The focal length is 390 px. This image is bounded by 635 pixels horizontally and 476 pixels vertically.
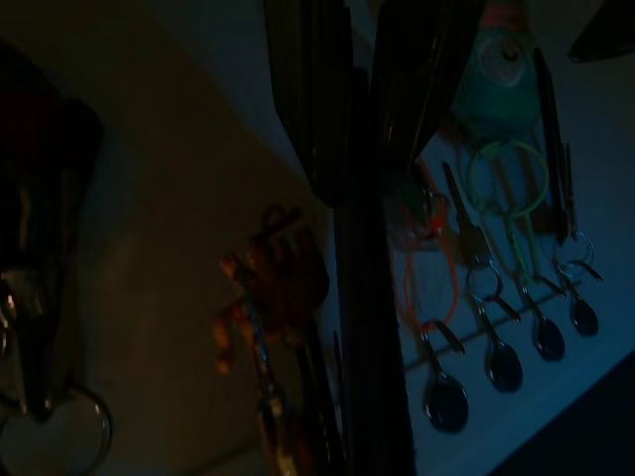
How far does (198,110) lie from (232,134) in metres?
0.015

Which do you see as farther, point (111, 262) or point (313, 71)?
point (111, 262)

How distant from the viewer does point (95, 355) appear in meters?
0.115

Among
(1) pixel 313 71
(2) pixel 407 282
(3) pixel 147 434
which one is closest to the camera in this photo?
(1) pixel 313 71

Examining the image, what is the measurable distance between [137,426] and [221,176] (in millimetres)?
88

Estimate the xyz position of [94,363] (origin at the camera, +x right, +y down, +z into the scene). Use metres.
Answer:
(-0.066, 0.035, 0.114)

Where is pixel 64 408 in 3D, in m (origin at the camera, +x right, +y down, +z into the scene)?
(-0.070, 0.045, 0.108)

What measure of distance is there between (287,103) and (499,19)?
0.179 metres

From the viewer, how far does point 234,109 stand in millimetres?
155

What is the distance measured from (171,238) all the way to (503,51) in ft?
0.596

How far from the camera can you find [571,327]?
0.795 ft

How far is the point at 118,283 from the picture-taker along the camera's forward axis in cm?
12.2

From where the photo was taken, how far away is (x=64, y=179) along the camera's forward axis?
0.108 m

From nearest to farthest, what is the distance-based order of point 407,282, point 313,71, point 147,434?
point 313,71 → point 147,434 → point 407,282

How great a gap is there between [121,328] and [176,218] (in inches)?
1.57

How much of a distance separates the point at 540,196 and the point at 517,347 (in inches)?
3.32

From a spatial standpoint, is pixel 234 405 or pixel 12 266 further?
pixel 234 405

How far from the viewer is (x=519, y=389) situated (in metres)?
0.207

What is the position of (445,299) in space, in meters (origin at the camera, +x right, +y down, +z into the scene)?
(0.062, 0.026, 0.189)

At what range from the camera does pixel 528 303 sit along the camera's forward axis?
0.733ft

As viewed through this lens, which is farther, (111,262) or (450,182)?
(450,182)

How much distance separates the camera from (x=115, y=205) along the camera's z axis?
12.6 centimetres

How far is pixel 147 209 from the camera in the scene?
132mm
